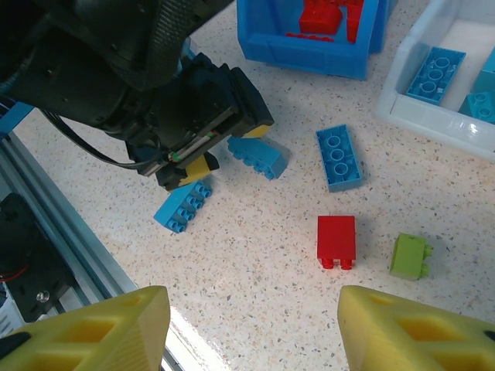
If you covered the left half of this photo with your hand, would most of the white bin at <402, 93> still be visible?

yes

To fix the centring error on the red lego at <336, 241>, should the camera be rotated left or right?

right

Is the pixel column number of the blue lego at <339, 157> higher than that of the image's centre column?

yes

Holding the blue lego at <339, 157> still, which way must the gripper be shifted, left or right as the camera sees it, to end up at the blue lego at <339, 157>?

right

